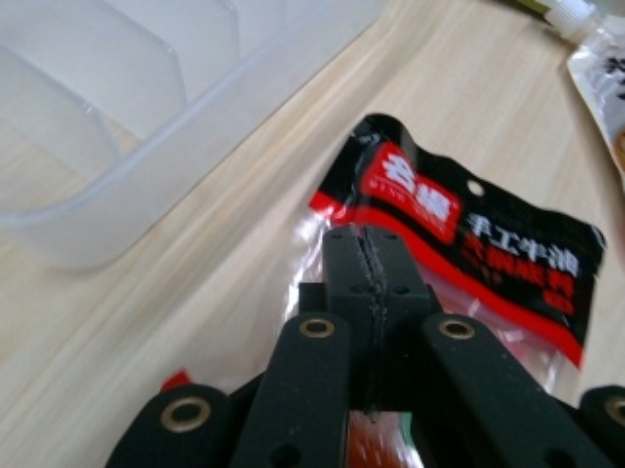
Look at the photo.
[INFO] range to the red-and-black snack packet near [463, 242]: 16.3 cm
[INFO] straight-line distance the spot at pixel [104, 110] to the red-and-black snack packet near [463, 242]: 15.8 cm
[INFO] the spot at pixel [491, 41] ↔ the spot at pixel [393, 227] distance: 15.2 cm
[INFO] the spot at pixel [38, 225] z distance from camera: 10.5 cm
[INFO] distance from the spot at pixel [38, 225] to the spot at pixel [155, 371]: 6.0 cm
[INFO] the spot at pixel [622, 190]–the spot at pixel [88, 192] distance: 22.3 cm
